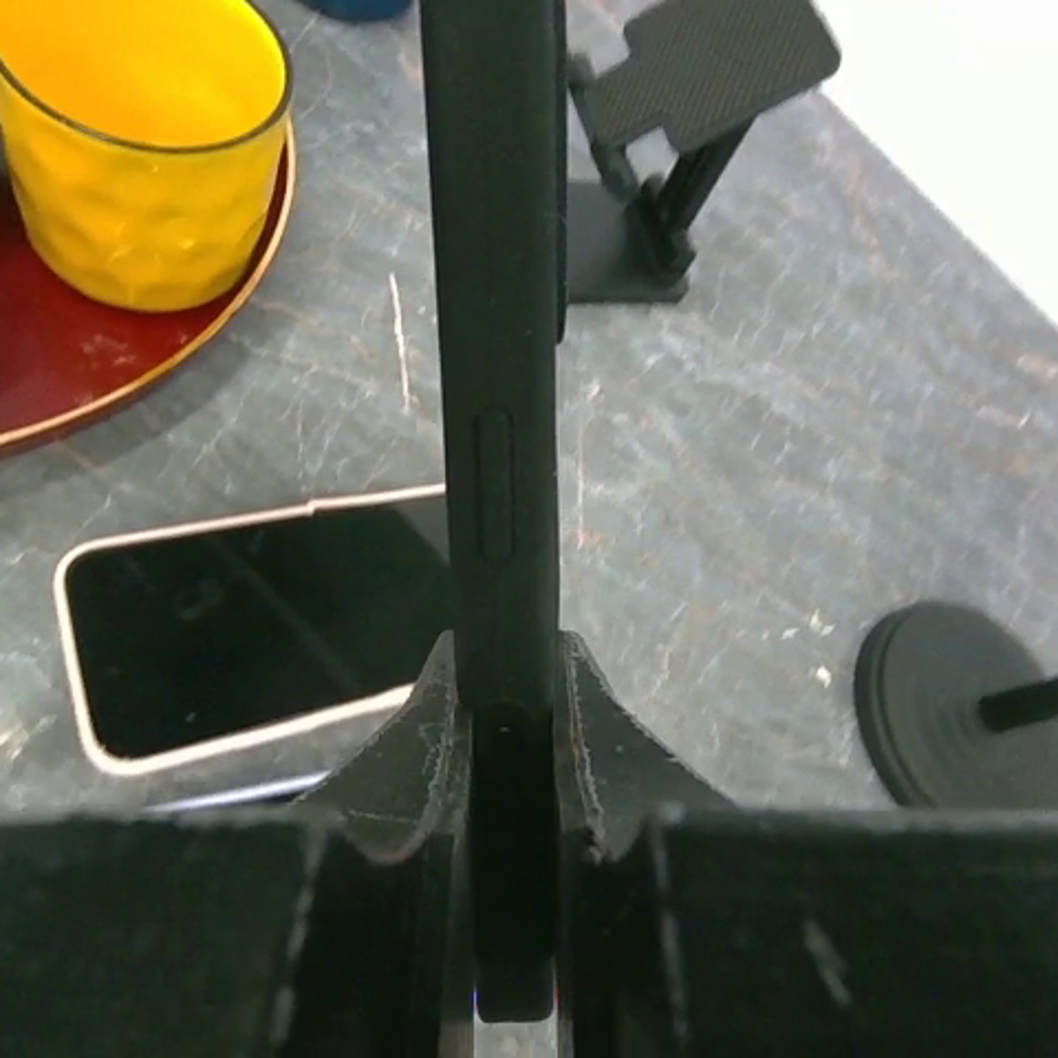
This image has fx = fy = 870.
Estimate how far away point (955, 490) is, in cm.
45.6
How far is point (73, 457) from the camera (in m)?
0.292
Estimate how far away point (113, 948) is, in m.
0.031
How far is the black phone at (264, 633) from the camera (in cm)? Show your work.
Actual size ≈ 7.6 cm
Edge pixels: (244, 516), (282, 738)
Size in pixels = √((282 − 244)² + (738 − 516)²) = 225 px
Depth = focal length × actual size ÷ size in pixels = 870 × 7.6 ÷ 225 = 29.4 cm
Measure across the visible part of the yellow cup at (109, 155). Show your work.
Actual size ≈ 8.1 cm
Edge pixels: (7, 155), (278, 155)
Size in pixels = 278 − 7 = 271 px
